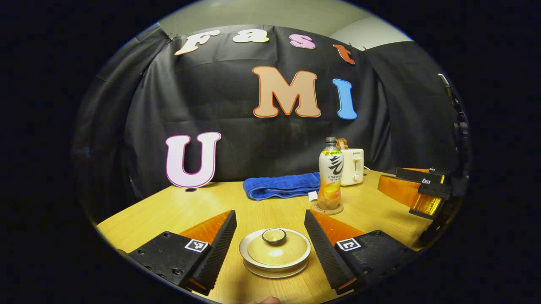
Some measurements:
Prompt: Which would the camera see as farther away: the folded blue towel located at <282, 185> or the round cork coaster located at <326, 208>? Answer in JSON.
Response: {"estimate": "folded blue towel"}

Prompt: Which would the camera see as farther away: point <216, 199> or point <319, 139>? Answer in JSON.
Response: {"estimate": "point <319, 139>"}

Prompt: Which would the camera see as farther away: point <366, 220> or point <217, 59>? Answer in JSON.
Response: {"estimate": "point <217, 59>"}

Prompt: Point <249, 72> is how far from the camera (millimetres)? Answer in JSON.
Response: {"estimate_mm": 571}

Prompt: Estimate depth: point <171, 103>. Give it in millimetres. Answer in JSON.
Response: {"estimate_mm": 533}

Prompt: Point <342, 78> closer than 400 millimeters to the lens? Answer in JSON.
Response: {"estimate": false}

Prompt: Distance, the folded blue towel located at <282, 185> to the round cork coaster located at <326, 208> (millimetres)? Answer in JSON.
Response: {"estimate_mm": 212}

